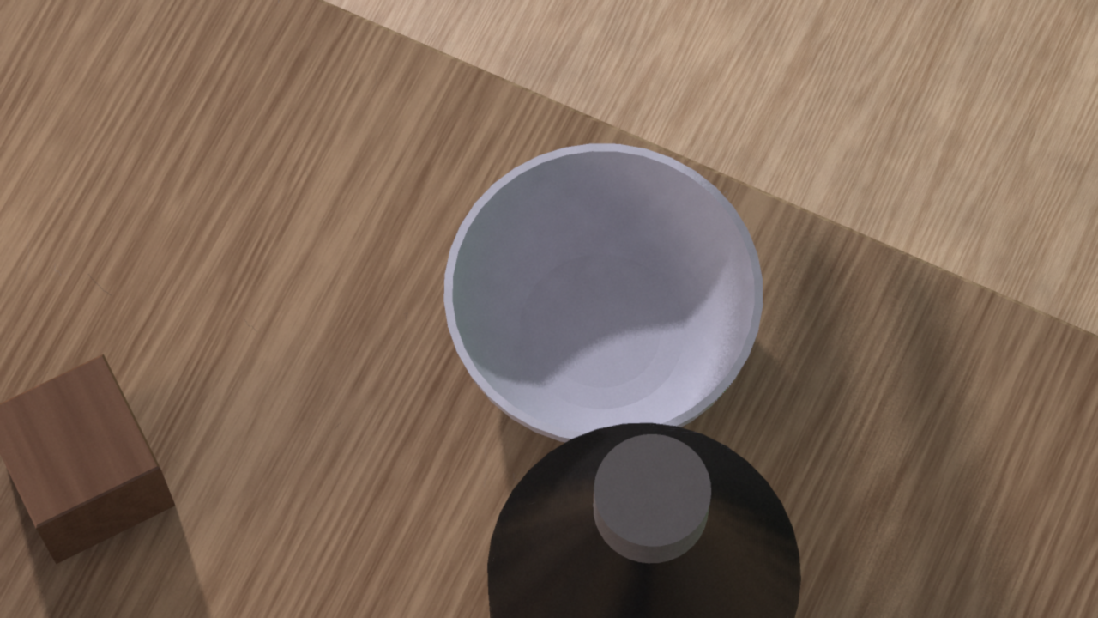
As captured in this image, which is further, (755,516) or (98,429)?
(98,429)

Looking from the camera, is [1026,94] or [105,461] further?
[1026,94]

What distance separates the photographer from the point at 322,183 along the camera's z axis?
1.151m

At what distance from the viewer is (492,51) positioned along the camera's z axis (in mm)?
2087

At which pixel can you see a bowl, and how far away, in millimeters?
(602, 291), 1131 millimeters

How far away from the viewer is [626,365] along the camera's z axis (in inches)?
44.14

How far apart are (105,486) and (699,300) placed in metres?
0.227

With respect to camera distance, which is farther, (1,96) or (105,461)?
(1,96)

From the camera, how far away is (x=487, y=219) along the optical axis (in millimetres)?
1106

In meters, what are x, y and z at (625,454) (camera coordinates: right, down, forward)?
(0.020, 0.037, 0.788)

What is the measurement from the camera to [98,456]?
3.491 feet

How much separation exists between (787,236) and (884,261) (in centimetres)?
3.7

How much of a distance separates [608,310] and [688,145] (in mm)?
943

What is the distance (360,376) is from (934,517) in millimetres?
215

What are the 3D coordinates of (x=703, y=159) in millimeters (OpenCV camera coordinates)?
(104, -101, 2059)

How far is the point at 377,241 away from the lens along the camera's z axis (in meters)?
1.143

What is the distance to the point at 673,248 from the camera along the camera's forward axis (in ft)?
3.696

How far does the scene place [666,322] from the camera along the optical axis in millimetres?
1127
